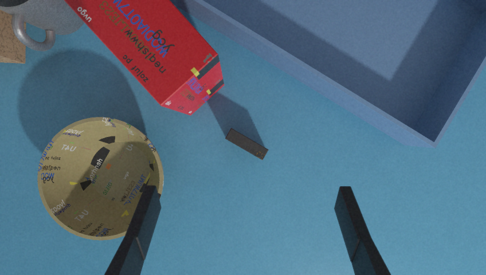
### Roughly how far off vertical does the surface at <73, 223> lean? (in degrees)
Approximately 13 deg

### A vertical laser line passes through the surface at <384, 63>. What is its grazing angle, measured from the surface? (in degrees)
Approximately 90 deg

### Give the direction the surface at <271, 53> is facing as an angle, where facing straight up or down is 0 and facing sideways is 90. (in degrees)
Approximately 90 deg

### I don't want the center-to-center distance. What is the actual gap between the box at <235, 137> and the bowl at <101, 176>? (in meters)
Approximately 0.076 m

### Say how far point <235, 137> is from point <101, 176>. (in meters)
Approximately 0.179 m

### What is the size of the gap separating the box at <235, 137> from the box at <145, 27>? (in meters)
Approximately 0.047 m

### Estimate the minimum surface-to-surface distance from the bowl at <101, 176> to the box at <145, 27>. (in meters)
Approximately 0.047 m

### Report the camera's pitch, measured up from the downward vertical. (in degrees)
Approximately 3 deg

